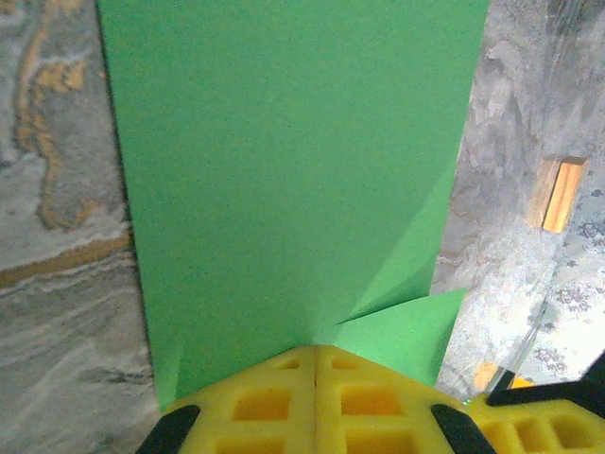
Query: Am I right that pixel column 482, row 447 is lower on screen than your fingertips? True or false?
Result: true
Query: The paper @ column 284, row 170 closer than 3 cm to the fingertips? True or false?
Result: false
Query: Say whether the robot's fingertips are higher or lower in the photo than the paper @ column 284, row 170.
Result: lower
